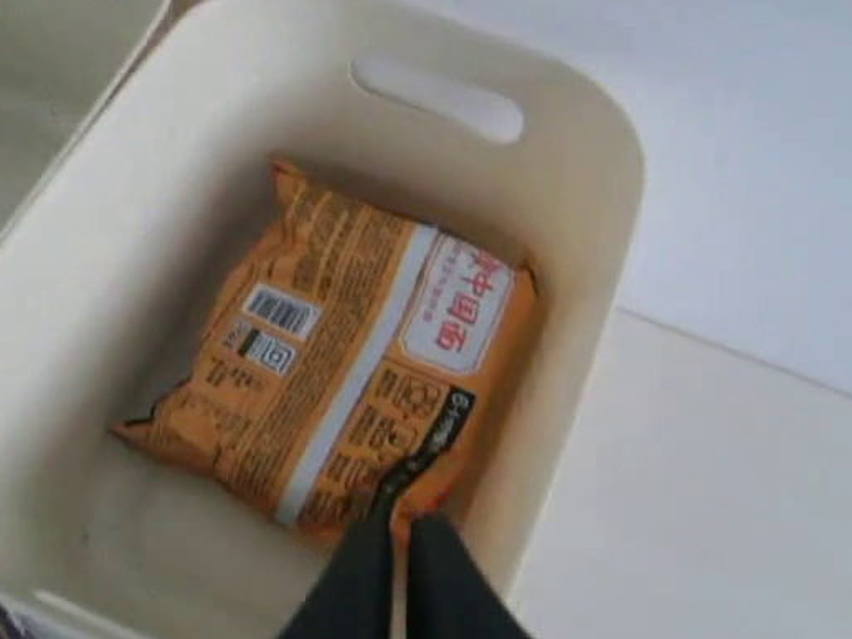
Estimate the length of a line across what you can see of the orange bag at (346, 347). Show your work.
True size: about 13.3 cm
Edges: (261, 509), (413, 221)
Size in pixels = sqrt((413 - 261)^2 + (509 - 221)^2) = 326 px
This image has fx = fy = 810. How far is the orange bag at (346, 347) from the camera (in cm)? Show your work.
Distance = focal length * true size / size in pixels = 810 * 13.3 / 326 = 33.0 cm
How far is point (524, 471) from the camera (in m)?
0.256
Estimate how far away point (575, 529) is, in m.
0.372
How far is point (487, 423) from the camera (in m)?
0.323
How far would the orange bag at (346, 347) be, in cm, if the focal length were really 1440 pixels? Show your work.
Distance = focal length * true size / size in pixels = 1440 * 13.3 / 326 = 58.7 cm
